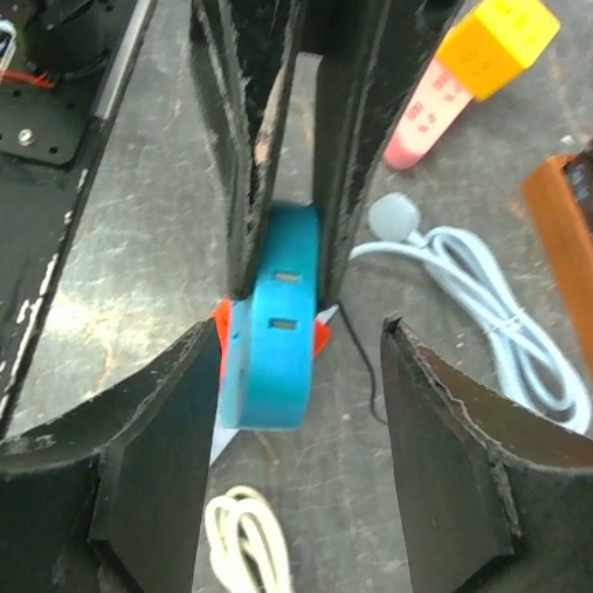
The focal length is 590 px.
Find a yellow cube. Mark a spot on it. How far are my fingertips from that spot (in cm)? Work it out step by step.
Where the fingertips would meet: pixel (300, 333), depth ≈ 15.0 cm
Yellow cube: pixel (492, 45), depth ≈ 44.5 cm
Forward = object depth - fingertip depth = 44.5 - 15.0 = 29.5 cm
Right of the fingertips ≈ 14.2 cm
Down from the fingertips ≈ -18.3 cm
Straight-line distance = √(forward² + right² + down²) = √(29.5² + 14.2² + (-18.3)²) = 37.5 cm
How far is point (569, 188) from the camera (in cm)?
45.1
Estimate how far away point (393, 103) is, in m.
0.134
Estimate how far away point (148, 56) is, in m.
0.485
